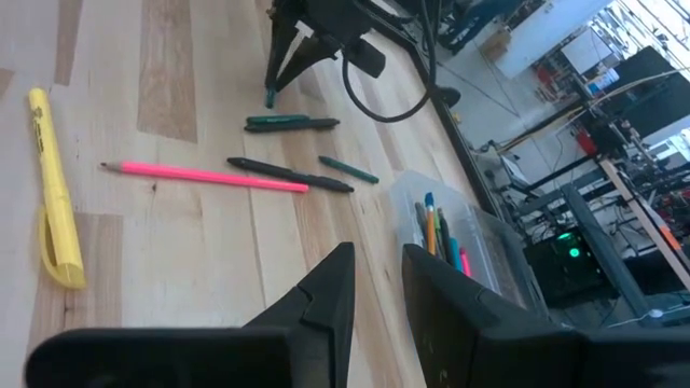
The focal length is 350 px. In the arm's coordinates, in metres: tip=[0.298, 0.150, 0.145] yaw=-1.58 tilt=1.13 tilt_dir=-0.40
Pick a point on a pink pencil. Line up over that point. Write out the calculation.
Pink pencil: at (130, 167)
Spot straight below the gripper: (190, 350)
Offset right in the image ≈ -0.071 m
Offset up in the image ≈ 0.110 m
Image right, in the arm's axes = (cos(yaw), sin(yaw)) = (cos(-1.58), sin(-1.58)) = (-0.009, -1.000)
Image up, in the arm's axes = (-sin(yaw), cos(yaw)) = (1.000, -0.009)
Move = offset right × image right + offset up × image up = -0.071 × (-0.009, -1.000) + 0.110 × (1.000, -0.009) = (0.111, 0.070) m
New position = tip + move = (0.298, 0.150) + (0.111, 0.070) = (0.409, 0.220) m
Length of the move = √(0.111² + 0.070²) = 0.131 m
Already lined up (within 0.02 m)? 0.131 ≥ 0.02, so no
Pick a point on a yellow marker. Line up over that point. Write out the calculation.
Yellow marker: at (63, 264)
Spot straight below the gripper: (190, 350)
Offset right in the image ≈ -0.079 m
Offset up in the image ≈ 0.030 m
Image right, in the arm's axes = (cos(yaw), sin(yaw)) = (cos(-1.58), sin(-1.58)) = (-0.009, -1.000)
Image up, in the arm's axes = (-sin(yaw), cos(yaw)) = (1.000, -0.009)
Move = offset right × image right + offset up × image up = -0.079 × (-0.009, -1.000) + 0.030 × (1.000, -0.009) = (0.031, 0.079) m
New position = tip + move = (0.298, 0.150) + (0.031, 0.079) = (0.329, 0.229) m
Length of the move = √(0.031² + 0.079²) = 0.085 m
Already lined up (within 0.02 m)? 0.085 ≥ 0.02, so no
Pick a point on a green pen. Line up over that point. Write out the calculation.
Green pen: at (353, 171)
Spot straight below the gripper: (190, 350)
Offset right in the image ≈ 0.135 m
Offset up in the image ≈ 0.217 m
Image right, in the arm's axes = (cos(yaw), sin(yaw)) = (cos(-1.58), sin(-1.58)) = (-0.009, -1.000)
Image up, in the arm's axes = (-sin(yaw), cos(yaw)) = (1.000, -0.009)
Move = offset right × image right + offset up × image up = 0.135 × (-0.009, -1.000) + 0.217 × (1.000, -0.009) = (0.216, -0.137) m
New position = tip + move = (0.298, 0.150) + (0.216, -0.137) = (0.514, 0.013) m
Length of the move = √(0.216² + (-0.137)²) = 0.256 m
Already lined up (within 0.02 m)? 0.256 ≥ 0.02, so no
